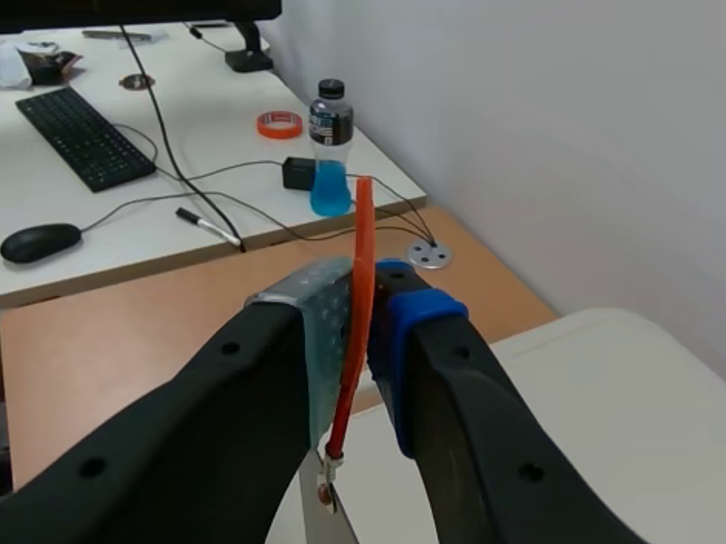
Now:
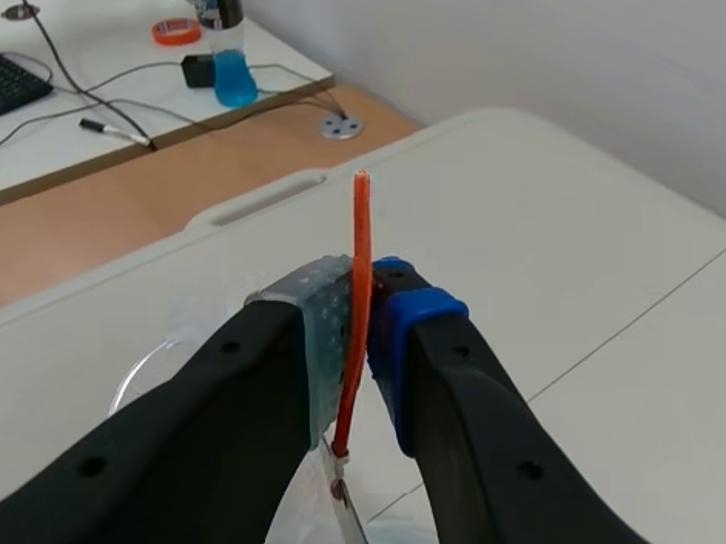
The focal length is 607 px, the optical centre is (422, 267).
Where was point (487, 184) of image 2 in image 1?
[605, 406]
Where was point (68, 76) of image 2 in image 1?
[173, 159]
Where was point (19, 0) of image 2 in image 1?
[137, 69]
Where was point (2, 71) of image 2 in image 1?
[112, 144]
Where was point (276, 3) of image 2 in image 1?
[380, 114]
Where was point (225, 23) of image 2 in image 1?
[336, 141]
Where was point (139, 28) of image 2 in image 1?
[244, 115]
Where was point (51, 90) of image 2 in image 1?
[154, 170]
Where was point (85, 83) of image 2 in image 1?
[188, 171]
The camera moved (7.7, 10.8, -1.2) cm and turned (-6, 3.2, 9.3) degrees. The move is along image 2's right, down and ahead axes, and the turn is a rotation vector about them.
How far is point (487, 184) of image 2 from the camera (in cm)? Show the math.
Match in image 1: (605, 406)
Lens distortion: small
Corrected for the turn = (605, 406) rotated by (6, -3.2, -9.3) degrees = (580, 312)
Shift in y = 312 - 184 = 128 px
Pixels from centre = 312 - 267 = 45 px
Depth = (focal length × move down - pixels from centre × move ahead) / shift = (607 × 10.8 - 45 × (-1.2)) / 128 = (6555.6 - (-54)) / 128 = 6609.6 / 128 = 51.6 cm
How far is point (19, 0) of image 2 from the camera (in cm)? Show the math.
Match in image 1: (137, 69)
Lens distortion: too large to triangulate
Estimated depth ≈ 131.0 cm
